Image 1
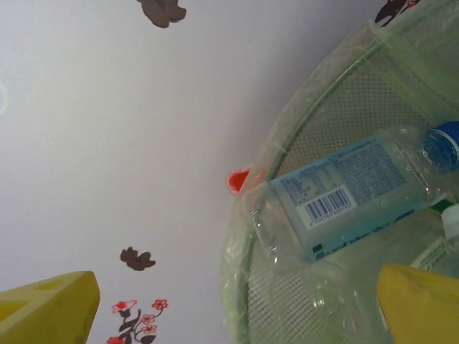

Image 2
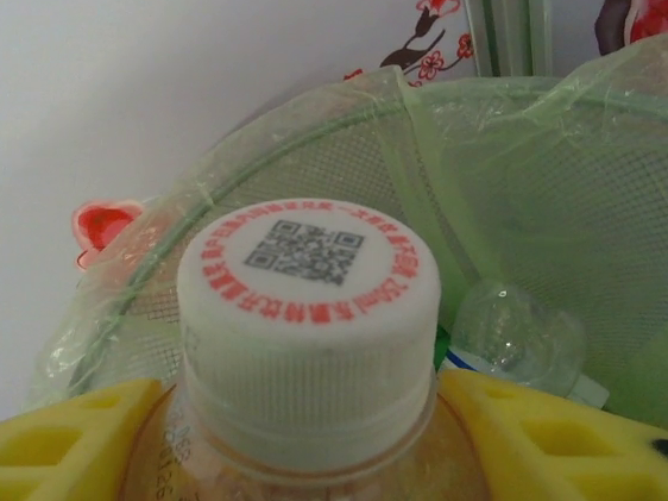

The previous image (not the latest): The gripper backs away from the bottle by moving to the left.
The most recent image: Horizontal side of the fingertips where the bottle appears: right
